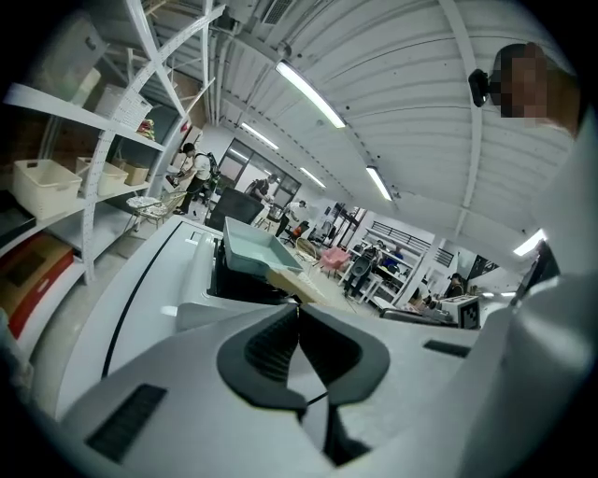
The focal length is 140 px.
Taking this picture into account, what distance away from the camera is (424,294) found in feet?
9.70

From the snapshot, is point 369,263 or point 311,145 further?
point 311,145

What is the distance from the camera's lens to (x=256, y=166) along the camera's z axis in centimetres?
469.1

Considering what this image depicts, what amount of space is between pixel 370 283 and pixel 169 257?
352.3 centimetres

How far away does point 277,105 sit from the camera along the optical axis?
237.0 centimetres

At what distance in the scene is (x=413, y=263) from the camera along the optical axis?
312.3 centimetres

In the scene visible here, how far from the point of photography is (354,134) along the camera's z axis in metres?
2.19

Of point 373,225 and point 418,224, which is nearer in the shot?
point 418,224

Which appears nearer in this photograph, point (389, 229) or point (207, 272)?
point (207, 272)

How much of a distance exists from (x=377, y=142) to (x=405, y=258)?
9.853 feet

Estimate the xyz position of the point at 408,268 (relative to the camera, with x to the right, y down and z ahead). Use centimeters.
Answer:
(284.3, 84.5, 304.1)

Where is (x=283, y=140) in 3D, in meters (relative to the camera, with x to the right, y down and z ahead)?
(-0.426, -2.725, 3.554)

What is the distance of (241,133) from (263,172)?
5.346 ft

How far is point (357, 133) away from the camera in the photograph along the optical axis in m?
2.15

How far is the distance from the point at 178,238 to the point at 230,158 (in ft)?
17.45

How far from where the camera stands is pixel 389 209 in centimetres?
394.6

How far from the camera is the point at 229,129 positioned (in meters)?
3.88
